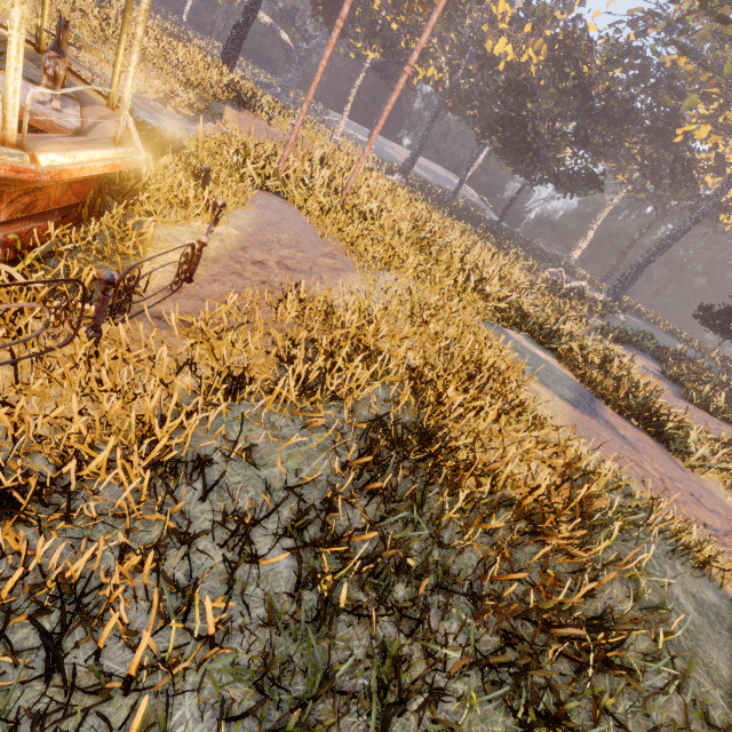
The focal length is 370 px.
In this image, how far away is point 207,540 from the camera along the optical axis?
2801 millimetres

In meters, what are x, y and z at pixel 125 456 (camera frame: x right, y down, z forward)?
(-2.10, 0.79, 3.19)

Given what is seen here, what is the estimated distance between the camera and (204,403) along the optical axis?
12.2ft

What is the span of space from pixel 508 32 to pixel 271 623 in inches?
2161

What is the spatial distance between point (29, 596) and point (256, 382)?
7.26ft

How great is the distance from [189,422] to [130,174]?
596cm

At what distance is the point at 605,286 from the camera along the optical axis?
151ft

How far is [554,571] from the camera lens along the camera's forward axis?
3.32 metres

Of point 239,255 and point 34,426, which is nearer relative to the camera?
point 34,426

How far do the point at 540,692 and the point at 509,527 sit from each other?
1253mm

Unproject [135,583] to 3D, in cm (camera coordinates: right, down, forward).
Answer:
(-156, 148, 248)

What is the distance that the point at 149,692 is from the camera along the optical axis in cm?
205

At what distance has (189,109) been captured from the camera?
18.3 meters

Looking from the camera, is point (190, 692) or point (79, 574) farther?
point (79, 574)

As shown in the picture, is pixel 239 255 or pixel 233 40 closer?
pixel 239 255

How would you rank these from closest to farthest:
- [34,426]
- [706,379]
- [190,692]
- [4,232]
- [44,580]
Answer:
[190,692]
[44,580]
[34,426]
[4,232]
[706,379]

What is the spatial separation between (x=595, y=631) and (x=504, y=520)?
1.03 m

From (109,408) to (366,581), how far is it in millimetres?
2889

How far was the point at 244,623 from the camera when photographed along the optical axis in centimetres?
212

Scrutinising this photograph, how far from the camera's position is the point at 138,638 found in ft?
6.86

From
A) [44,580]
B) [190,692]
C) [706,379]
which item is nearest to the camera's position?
[190,692]

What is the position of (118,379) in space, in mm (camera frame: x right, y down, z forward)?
(-2472, 131, 3654)

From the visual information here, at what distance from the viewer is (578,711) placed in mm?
2545
